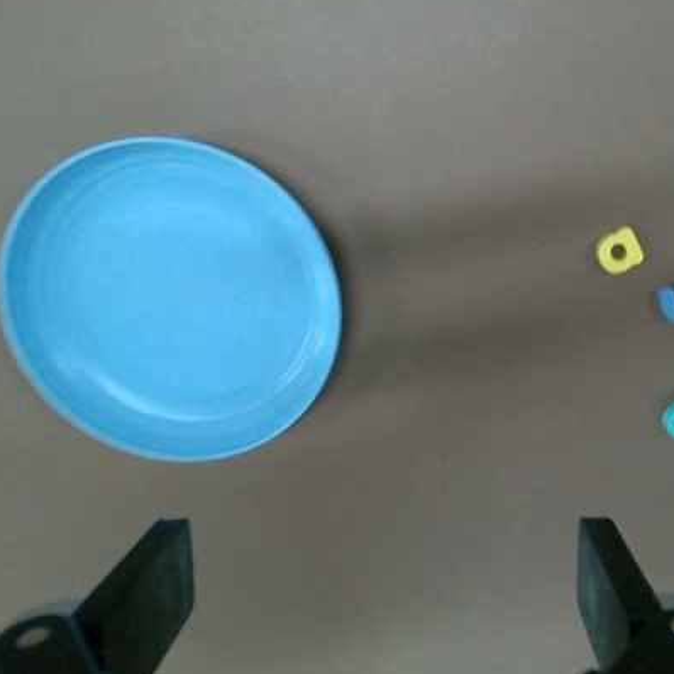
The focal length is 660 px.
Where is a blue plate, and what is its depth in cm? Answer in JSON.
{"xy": [170, 293], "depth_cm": 39.9}
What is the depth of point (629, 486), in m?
0.45
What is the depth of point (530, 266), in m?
0.41
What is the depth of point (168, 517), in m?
0.45
